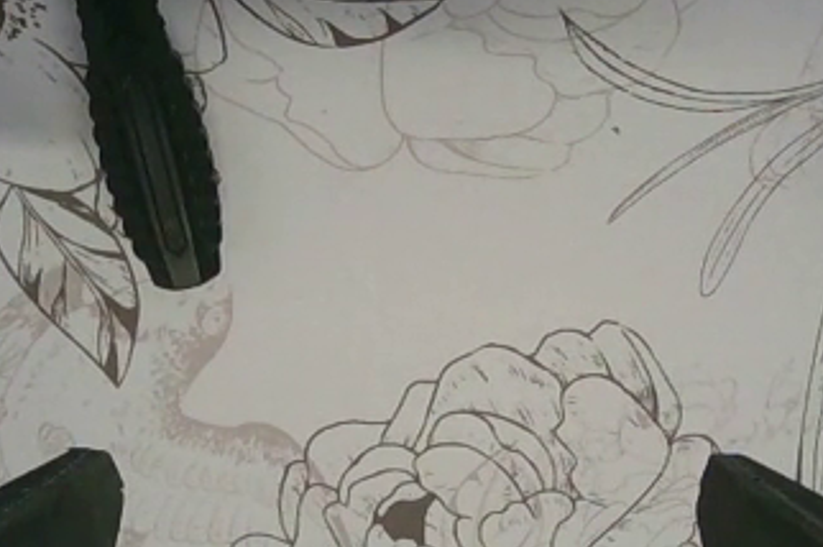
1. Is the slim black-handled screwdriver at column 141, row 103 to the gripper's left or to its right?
left
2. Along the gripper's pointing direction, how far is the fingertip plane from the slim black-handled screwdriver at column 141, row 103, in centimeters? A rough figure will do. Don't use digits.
seven centimetres
